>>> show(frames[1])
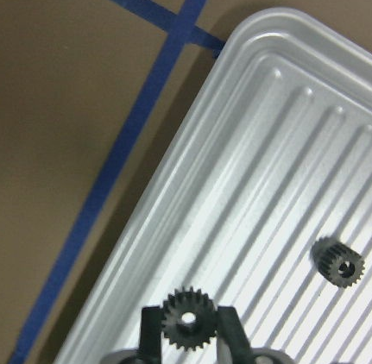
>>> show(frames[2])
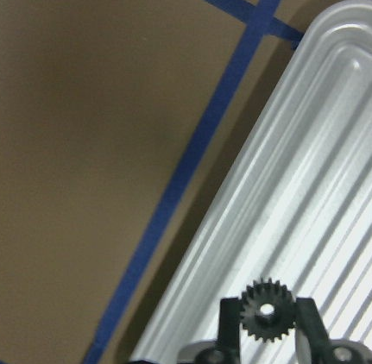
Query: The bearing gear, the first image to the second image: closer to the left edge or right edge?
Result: right edge
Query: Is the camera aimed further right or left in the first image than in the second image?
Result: right
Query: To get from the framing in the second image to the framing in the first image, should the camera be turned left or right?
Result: right
